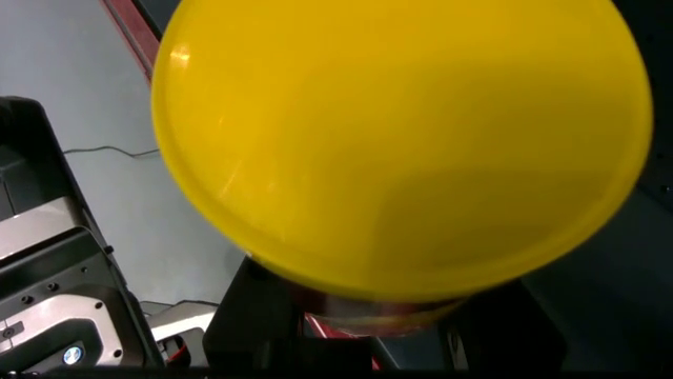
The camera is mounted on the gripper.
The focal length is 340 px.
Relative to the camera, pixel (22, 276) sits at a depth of 39.3 centimeters.
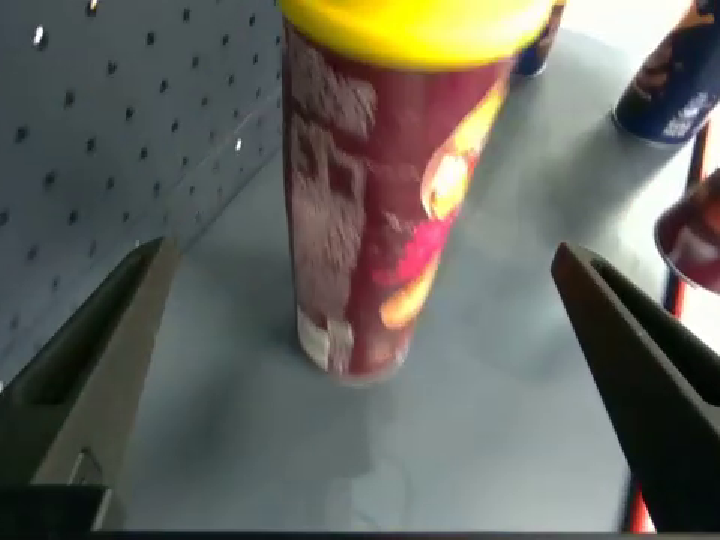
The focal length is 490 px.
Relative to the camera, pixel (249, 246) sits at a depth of 31.6 centimeters.
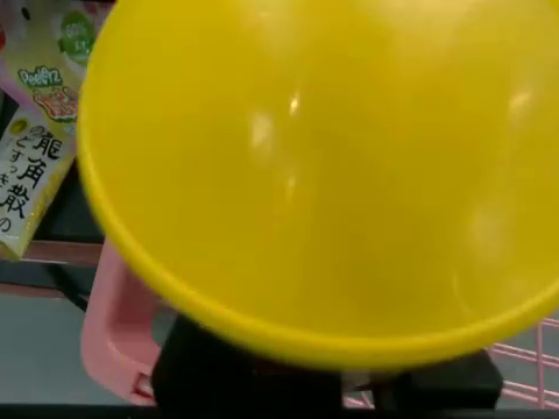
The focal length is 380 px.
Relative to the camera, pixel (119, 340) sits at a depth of 14.0 centimeters.
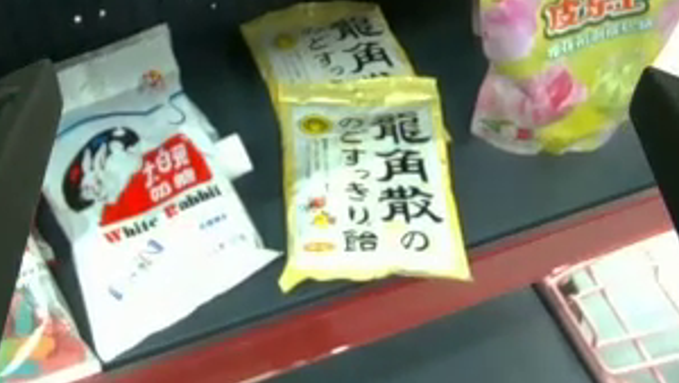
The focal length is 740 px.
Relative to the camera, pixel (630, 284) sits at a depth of 100.3 centimeters.
